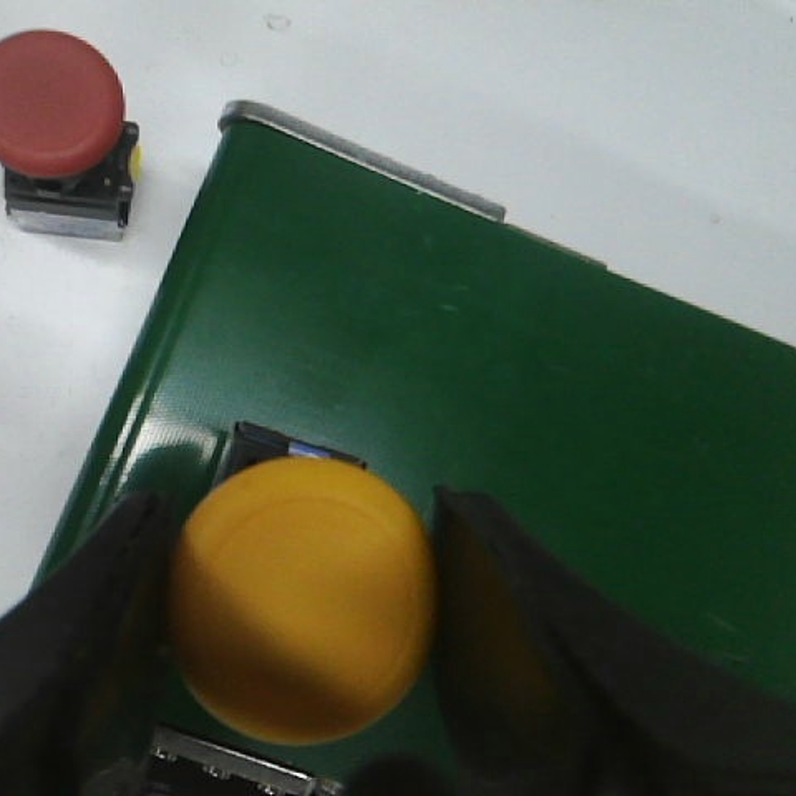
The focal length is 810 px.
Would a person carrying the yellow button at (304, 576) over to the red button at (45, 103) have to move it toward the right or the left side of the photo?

Left.

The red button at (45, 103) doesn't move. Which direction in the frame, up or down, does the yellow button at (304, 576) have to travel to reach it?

Up.

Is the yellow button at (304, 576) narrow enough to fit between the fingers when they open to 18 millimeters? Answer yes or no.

No.

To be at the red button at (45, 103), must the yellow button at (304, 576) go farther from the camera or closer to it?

Farther.

